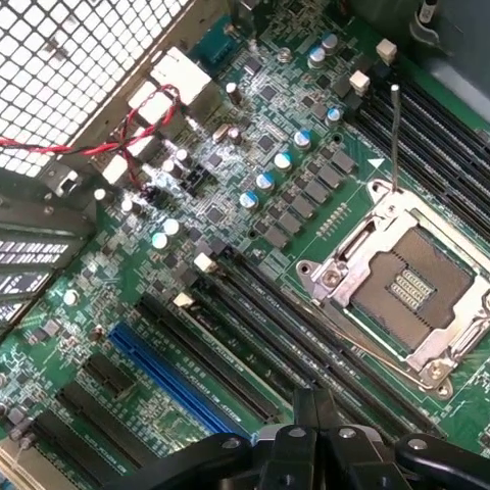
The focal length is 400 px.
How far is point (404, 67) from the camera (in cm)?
20.9
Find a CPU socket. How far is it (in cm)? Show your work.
Pixel: (407, 271)
Edges: (349, 234), (476, 343)
Apparent size = sqrt((476 - 349)^2 + (343 - 234)^2) = 167 px
Real size: about 8.4 cm
Depth = focal length * real size / apparent size = 400 * 8.4 / 167 = 20.1 cm
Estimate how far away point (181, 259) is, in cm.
21.2
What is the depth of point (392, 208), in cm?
20.4
